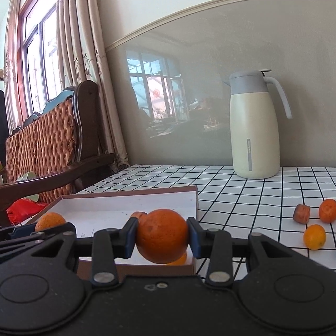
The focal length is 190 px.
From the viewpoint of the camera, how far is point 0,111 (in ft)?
5.12

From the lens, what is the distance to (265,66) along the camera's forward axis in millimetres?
475

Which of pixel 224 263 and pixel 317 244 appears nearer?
pixel 224 263

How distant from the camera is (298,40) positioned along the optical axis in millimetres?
387

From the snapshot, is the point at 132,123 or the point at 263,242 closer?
the point at 263,242

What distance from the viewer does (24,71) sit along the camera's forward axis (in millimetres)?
1522

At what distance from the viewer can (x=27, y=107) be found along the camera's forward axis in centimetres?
162.9

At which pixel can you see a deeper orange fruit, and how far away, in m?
[162,235], 0.111 m

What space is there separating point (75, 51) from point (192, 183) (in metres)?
0.82

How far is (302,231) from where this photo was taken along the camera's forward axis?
0.24 m

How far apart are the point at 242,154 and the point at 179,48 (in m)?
0.43

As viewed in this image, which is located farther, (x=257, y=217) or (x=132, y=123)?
(x=132, y=123)

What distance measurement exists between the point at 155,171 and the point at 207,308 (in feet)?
2.10

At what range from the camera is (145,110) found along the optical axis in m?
0.75

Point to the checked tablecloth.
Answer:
[246,196]

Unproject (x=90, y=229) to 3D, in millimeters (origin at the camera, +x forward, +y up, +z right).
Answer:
(351, -121, -152)

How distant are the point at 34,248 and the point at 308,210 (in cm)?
33.6

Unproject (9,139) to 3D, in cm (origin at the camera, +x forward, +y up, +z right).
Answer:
(141.2, 28.6, -150.0)

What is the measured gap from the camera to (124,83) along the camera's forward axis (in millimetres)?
768
